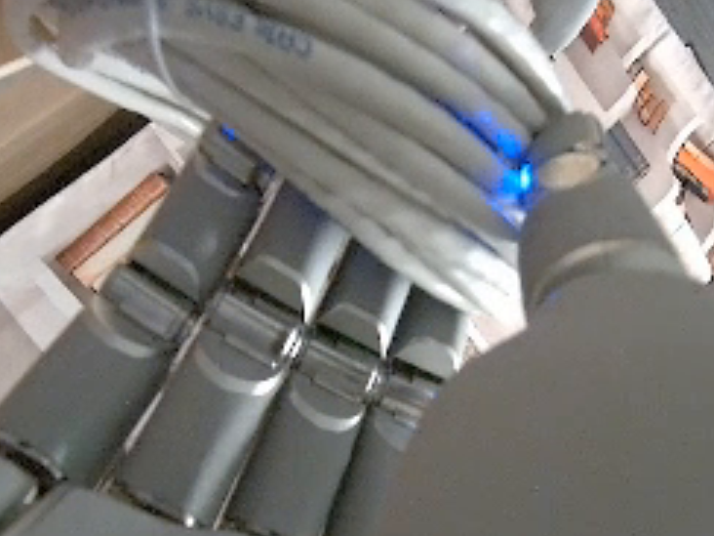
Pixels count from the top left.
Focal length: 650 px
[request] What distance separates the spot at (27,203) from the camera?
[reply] roughly 64.3 cm
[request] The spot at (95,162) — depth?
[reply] roughly 68.1 cm
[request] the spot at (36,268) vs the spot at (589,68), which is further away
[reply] the spot at (589,68)
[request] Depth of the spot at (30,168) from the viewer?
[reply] roughly 61.9 cm
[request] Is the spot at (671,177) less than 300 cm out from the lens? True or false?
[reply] true
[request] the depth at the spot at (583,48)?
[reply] roughly 99.6 cm
